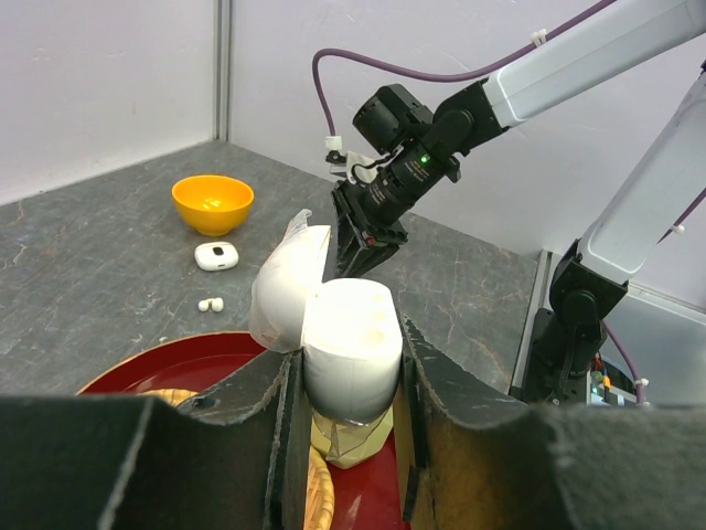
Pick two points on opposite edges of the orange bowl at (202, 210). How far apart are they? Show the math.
Actual size ≈ 9.8 cm
Edges: (175, 205), (250, 205)
Size in the image = 250 - 175 = 75 px
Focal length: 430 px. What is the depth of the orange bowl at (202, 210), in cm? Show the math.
Depth = focal length * actual size / size in the image = 430 * 9.8 / 75 = 56.2 cm
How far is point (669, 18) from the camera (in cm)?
32.5
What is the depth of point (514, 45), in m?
0.67
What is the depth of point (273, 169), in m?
0.87
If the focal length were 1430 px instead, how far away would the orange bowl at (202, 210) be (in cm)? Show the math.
Depth = focal length * actual size / size in the image = 1430 * 9.8 / 75 = 186.9 cm
